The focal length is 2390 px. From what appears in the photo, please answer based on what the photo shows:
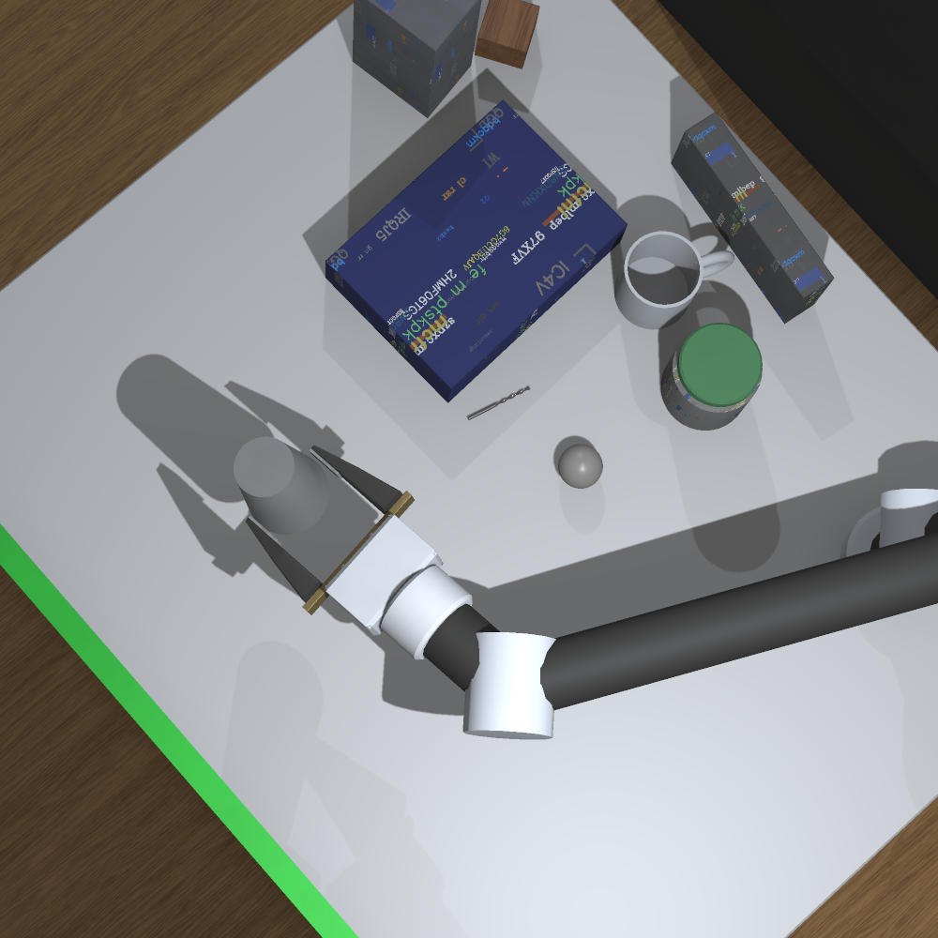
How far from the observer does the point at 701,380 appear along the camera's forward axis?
6.763 feet

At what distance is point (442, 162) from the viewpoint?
213.1 cm

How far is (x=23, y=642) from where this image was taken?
2.926 metres

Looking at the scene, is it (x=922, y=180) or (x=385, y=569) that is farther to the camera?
(x=922, y=180)

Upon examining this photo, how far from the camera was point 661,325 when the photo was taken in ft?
7.086

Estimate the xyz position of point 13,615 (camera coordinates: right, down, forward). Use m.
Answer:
(-0.558, 0.180, 2.931)

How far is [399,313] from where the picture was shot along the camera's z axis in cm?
210.3

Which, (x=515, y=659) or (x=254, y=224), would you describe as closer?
(x=515, y=659)

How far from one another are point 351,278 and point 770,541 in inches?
17.41

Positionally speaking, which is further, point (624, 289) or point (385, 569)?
point (624, 289)

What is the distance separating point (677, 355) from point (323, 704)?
43.4cm

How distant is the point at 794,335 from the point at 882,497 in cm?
21.2

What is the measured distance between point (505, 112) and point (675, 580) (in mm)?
446

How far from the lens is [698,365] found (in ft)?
6.771

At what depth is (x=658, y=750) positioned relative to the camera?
2.102 metres

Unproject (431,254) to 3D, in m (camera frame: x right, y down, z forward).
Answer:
(-0.034, -0.190, 2.115)

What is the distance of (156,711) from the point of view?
70.25 inches
